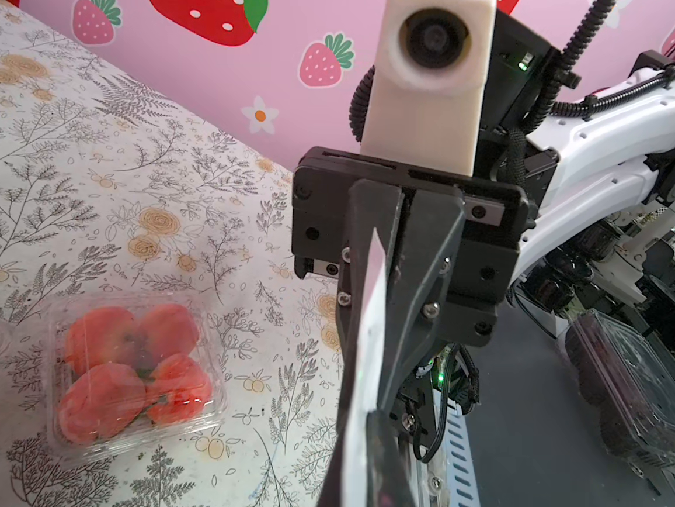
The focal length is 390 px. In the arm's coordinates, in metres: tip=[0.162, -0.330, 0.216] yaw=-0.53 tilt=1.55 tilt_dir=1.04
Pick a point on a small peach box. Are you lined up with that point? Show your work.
Small peach box: at (135, 371)
Spot straight below the gripper: below the image
Error right in the image ≈ -0.075 m
Error up in the image ≈ 0.108 m
Image right, in the arm's axes = (cos(yaw), sin(yaw)) = (cos(-0.53), sin(-0.53)) = (0.863, -0.506)
Image up, in the arm's axes = (-sin(yaw), cos(yaw)) = (0.506, 0.863)
Move = error right × image right + error up × image up = -0.075 × (0.863, -0.506) + 0.108 × (0.506, 0.863) = (-0.010, 0.131) m
Target = tip + move = (0.162, -0.330) + (-0.010, 0.131) = (0.152, -0.199) m
Length of the move = √((-0.010)² + 0.131²) = 0.131 m
Lined up (within 0.02 m)? 0.131 ≥ 0.02, so no
